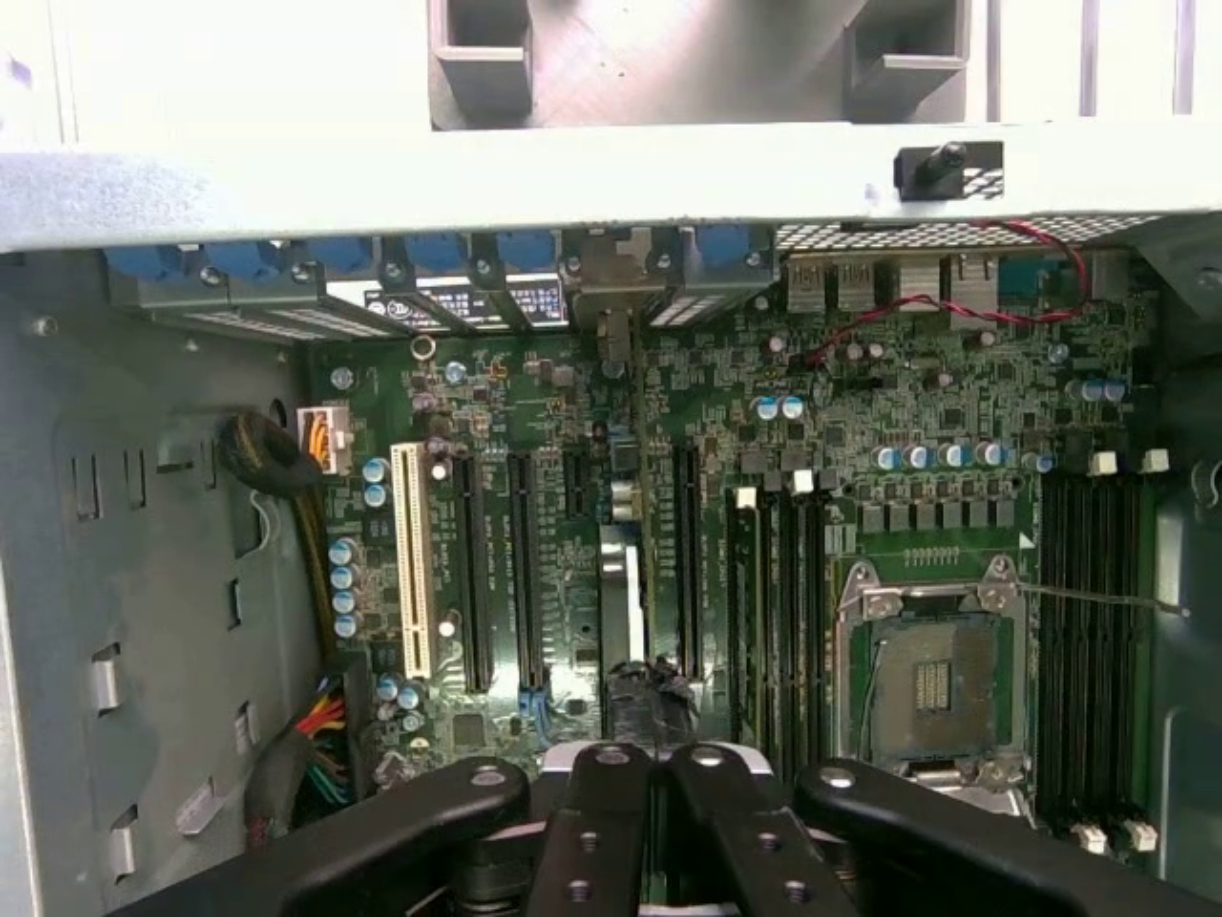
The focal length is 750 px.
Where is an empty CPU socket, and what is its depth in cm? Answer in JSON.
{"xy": [934, 679], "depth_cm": 29.5}
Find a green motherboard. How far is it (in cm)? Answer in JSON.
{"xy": [919, 411], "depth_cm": 28.6}
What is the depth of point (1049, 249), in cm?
25.0
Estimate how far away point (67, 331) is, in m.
0.156
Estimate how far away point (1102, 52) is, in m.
0.296
